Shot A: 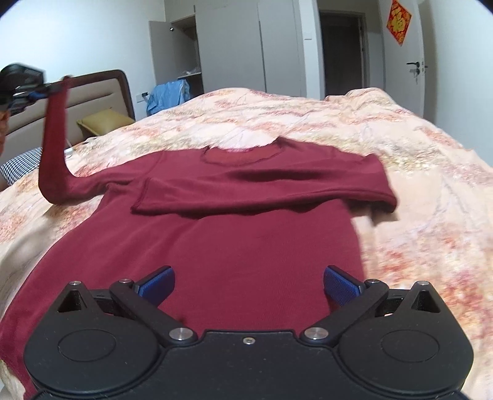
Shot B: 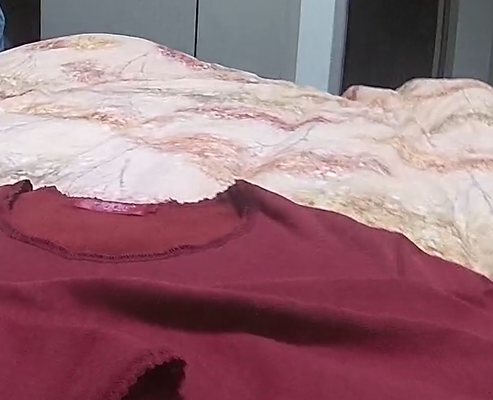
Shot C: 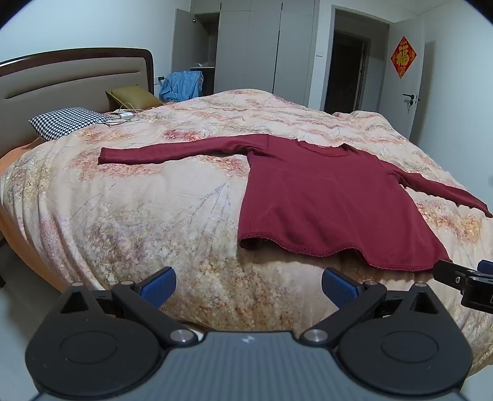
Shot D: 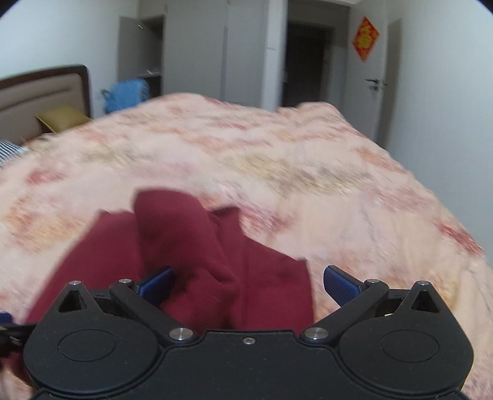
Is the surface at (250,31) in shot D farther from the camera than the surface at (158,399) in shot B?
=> yes
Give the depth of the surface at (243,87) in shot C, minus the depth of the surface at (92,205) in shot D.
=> 2.42 metres
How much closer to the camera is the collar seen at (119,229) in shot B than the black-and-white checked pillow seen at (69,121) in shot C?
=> 0.47 metres
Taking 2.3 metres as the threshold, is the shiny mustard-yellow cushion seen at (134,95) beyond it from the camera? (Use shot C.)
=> no
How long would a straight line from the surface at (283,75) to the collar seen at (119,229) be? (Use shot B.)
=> approx. 2.51 metres
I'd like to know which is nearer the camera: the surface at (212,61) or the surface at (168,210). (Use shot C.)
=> the surface at (168,210)
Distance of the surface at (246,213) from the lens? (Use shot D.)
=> approx. 0.36 metres
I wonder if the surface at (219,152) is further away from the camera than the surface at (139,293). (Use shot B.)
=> yes
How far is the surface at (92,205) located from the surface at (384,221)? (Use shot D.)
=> approx. 0.51 metres
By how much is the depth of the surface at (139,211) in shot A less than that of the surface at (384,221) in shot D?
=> 0.05 metres
